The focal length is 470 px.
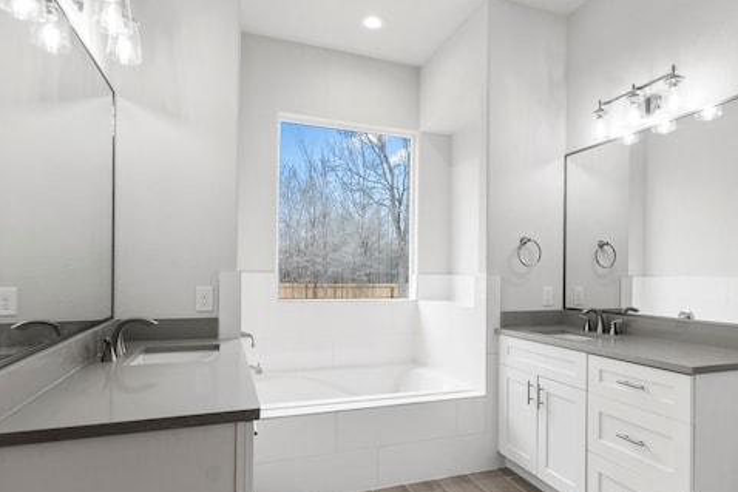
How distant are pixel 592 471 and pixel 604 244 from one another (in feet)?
4.32

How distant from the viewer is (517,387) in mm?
2589

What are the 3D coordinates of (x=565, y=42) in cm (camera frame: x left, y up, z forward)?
(-131, 134, 310)

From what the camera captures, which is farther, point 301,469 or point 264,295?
point 264,295

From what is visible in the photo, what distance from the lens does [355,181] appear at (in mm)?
3832

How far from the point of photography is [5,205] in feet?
3.96

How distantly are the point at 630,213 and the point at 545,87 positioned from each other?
1.01 meters

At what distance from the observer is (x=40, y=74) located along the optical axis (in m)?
1.46

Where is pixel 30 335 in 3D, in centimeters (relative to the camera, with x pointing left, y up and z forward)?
(87, -24, 127)

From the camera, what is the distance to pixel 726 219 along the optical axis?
6.65 feet

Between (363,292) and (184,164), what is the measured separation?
5.99 ft

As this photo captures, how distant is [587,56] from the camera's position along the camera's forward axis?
2.91 metres

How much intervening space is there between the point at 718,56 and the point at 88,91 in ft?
8.74

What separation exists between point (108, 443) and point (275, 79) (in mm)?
2991

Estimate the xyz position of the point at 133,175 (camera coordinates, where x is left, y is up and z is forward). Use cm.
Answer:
(105, 31, 224)

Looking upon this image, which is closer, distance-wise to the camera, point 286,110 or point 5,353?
point 5,353

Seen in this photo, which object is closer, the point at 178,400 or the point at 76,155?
the point at 178,400

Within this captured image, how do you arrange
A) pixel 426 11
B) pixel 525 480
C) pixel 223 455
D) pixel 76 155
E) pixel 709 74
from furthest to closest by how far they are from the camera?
pixel 426 11
pixel 525 480
pixel 709 74
pixel 76 155
pixel 223 455

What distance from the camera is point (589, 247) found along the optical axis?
2.80 metres

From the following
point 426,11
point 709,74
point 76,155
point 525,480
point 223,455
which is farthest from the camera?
point 426,11

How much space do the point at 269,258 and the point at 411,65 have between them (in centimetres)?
190

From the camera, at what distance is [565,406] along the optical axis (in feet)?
7.18

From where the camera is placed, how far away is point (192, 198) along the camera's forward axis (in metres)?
2.31
